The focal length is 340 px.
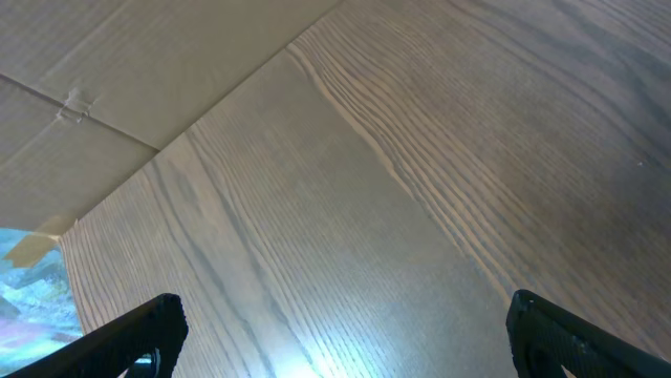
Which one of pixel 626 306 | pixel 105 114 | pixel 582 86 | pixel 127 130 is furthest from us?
pixel 127 130

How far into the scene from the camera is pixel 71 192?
48.2 cm

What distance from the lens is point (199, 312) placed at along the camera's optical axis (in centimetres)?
41.1

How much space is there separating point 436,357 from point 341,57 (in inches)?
14.73

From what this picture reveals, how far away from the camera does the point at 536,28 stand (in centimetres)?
38.4

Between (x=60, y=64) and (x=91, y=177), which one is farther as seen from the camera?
(x=91, y=177)

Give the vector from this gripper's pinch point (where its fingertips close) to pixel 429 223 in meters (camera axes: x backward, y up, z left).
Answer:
(-0.263, -0.001, -0.097)

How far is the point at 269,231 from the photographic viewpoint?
413mm

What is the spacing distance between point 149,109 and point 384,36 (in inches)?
12.87

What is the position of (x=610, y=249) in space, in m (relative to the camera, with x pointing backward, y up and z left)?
(-0.303, -0.054, -0.245)

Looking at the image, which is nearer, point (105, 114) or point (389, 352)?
point (389, 352)

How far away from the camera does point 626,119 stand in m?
0.33

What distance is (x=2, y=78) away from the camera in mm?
340

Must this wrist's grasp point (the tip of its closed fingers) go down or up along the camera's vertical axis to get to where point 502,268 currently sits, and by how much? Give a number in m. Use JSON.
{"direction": "down", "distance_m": 0.042}

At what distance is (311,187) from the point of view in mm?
413

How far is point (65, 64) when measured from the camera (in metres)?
0.36

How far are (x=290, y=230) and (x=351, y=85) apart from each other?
0.20 metres

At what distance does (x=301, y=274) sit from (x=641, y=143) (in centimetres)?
36.4

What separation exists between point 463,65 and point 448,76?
22mm

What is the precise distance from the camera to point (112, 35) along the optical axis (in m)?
0.36

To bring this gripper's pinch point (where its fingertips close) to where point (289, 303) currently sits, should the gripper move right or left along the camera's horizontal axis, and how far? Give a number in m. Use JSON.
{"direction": "left", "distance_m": 0.053}

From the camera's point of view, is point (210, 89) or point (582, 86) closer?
point (582, 86)

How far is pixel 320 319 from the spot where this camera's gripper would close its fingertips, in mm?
289

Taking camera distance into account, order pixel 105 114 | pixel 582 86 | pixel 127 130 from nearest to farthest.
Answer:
pixel 582 86, pixel 105 114, pixel 127 130

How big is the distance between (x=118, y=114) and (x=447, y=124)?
16.12 inches

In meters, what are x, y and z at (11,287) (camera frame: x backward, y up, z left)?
(-0.556, -0.160, 0.539)

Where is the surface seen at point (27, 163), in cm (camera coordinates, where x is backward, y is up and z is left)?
(-41.7, 3.3, 38.4)
